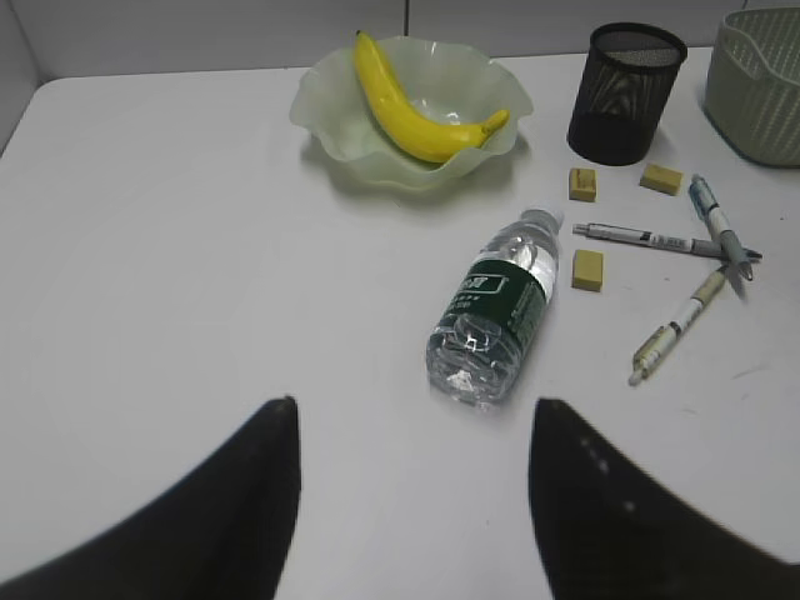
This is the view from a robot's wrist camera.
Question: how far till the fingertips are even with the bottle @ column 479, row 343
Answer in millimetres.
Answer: 236 millimetres.

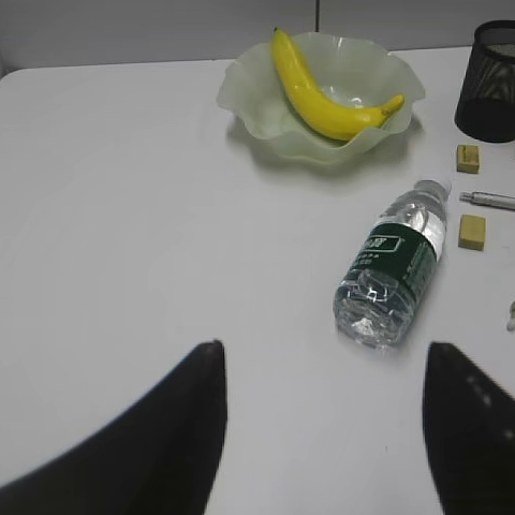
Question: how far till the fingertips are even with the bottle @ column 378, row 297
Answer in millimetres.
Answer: 234 millimetres.

